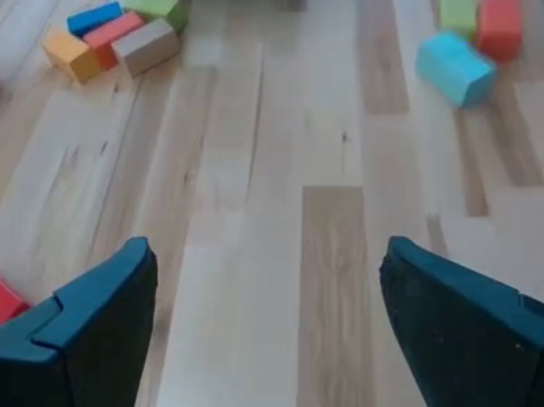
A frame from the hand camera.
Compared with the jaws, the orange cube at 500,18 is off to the right.
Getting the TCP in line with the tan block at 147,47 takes 9.2 cm to the left and 3.0 cm up.
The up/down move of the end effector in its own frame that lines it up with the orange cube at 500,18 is 5.8 cm up.
